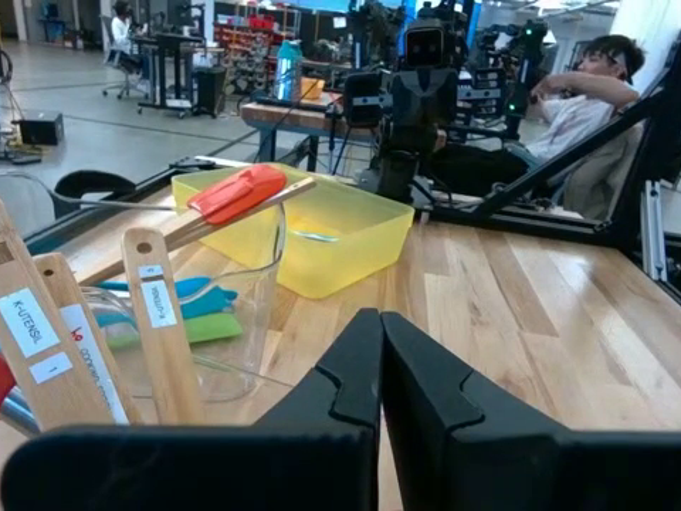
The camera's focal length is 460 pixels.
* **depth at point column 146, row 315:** 0.235 m
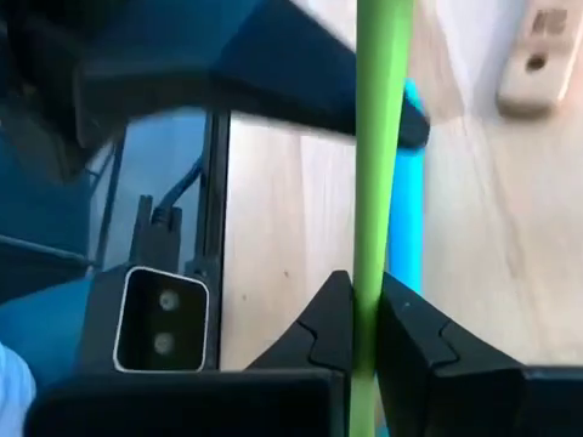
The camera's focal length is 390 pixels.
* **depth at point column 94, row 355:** 0.153 m
